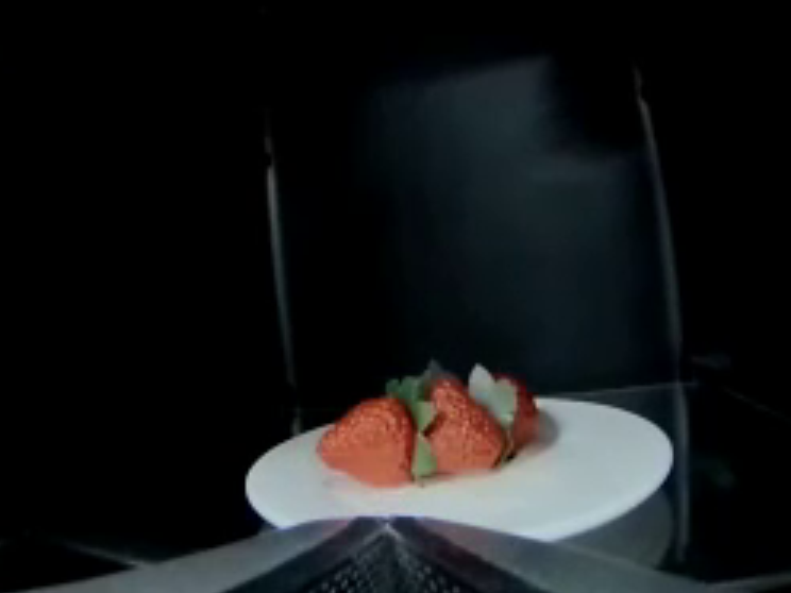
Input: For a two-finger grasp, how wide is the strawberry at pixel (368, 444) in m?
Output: 0.028 meters.
